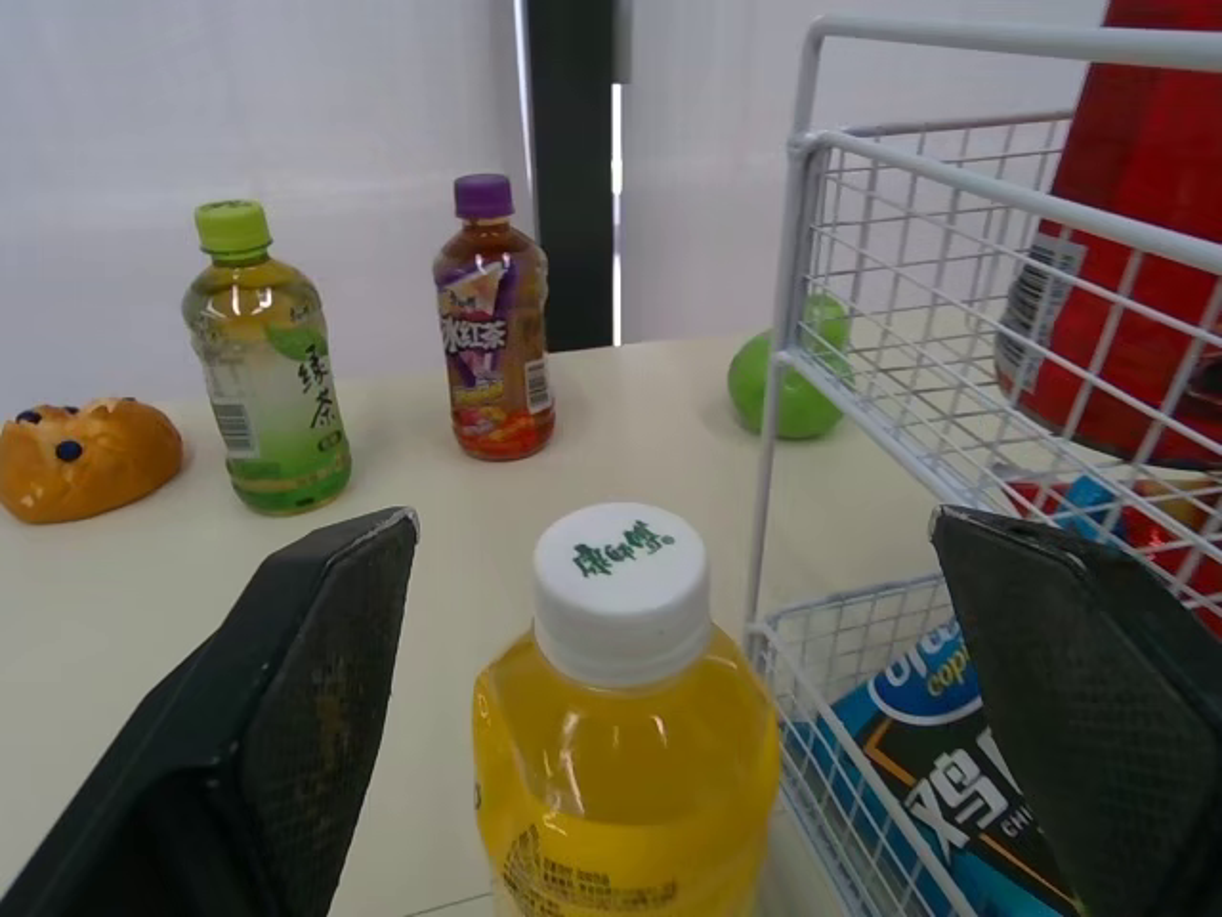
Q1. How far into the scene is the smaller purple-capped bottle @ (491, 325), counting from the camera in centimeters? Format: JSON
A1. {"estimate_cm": 40.6}

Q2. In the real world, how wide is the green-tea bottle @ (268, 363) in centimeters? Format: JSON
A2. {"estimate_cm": 6.1}

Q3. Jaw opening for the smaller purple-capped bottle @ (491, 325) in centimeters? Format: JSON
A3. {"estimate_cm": 5.7}

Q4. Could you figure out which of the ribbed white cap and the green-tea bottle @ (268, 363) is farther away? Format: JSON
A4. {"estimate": "green-tea bottle"}

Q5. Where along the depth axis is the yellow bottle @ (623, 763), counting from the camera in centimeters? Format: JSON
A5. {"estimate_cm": 12.6}

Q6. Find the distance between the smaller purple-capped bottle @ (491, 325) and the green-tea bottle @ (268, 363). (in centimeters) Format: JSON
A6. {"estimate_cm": 11.4}

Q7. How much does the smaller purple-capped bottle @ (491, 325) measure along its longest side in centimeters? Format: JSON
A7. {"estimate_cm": 16.1}

